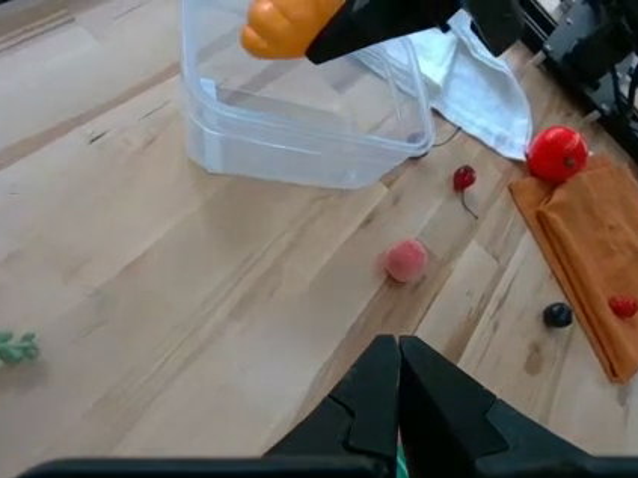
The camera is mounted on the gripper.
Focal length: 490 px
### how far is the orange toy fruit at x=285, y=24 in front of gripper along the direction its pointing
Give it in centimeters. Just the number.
22.2

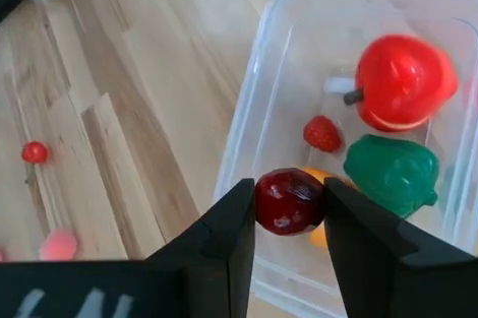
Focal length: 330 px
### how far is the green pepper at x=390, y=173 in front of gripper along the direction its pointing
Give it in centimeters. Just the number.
7.3

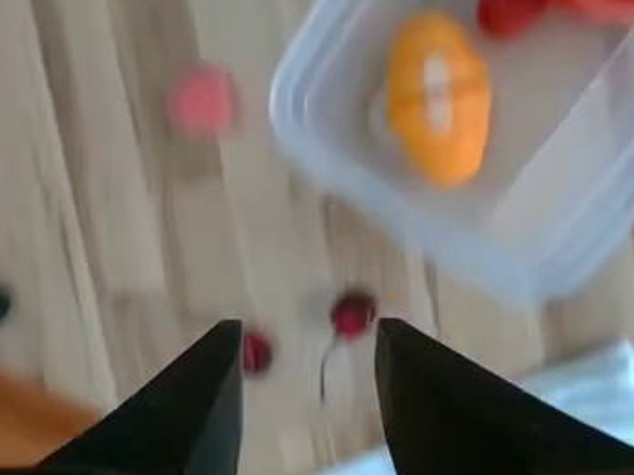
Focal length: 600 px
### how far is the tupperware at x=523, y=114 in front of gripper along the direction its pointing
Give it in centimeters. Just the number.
17.2

